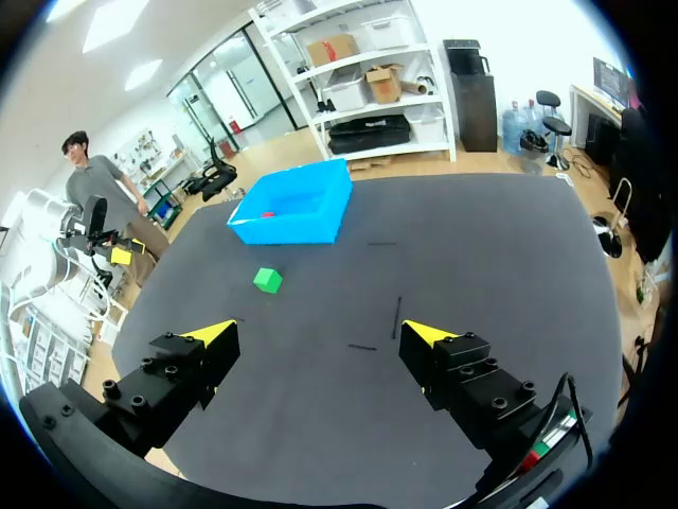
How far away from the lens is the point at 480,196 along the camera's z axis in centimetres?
32.4

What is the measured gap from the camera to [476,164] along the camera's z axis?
1.38 m

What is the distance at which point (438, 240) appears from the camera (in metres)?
0.31

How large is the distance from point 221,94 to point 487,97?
4101 mm

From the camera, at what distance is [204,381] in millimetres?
61

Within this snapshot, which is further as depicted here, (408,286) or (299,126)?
(299,126)

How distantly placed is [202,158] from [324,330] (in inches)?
202.35

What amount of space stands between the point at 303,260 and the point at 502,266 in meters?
0.32

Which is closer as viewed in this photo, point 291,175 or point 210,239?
point 291,175

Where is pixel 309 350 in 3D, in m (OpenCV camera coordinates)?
(-0.023, 0.137, 0.275)

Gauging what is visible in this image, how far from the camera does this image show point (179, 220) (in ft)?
10.37

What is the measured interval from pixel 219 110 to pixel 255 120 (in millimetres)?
829

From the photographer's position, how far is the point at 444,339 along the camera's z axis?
3.07 inches

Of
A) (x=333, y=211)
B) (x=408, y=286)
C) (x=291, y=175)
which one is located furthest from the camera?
(x=291, y=175)

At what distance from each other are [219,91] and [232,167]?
234.6cm

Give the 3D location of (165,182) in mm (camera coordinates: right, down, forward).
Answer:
(-3357, -1338, 3660)

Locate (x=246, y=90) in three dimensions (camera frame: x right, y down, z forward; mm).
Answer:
(-1402, -2722, 3026)

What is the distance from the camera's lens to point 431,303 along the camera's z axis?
0.832 ft

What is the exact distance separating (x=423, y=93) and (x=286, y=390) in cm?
181.1

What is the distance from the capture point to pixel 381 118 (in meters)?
1.72

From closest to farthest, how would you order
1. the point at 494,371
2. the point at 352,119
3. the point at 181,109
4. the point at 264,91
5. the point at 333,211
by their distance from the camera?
1. the point at 494,371
2. the point at 333,211
3. the point at 352,119
4. the point at 264,91
5. the point at 181,109

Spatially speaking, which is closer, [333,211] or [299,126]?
[333,211]

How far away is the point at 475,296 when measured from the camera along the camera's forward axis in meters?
0.23
